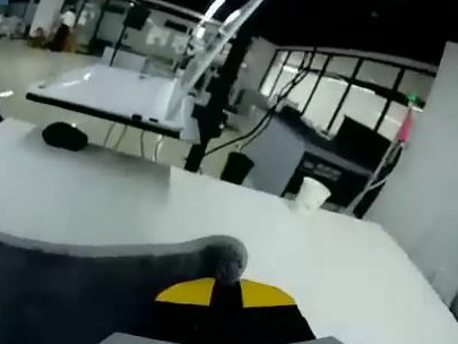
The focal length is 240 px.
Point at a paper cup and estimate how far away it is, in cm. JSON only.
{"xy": [313, 194], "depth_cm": 51.1}
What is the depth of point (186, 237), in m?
0.34
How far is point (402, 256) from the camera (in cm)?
57.4
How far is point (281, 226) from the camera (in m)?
0.46
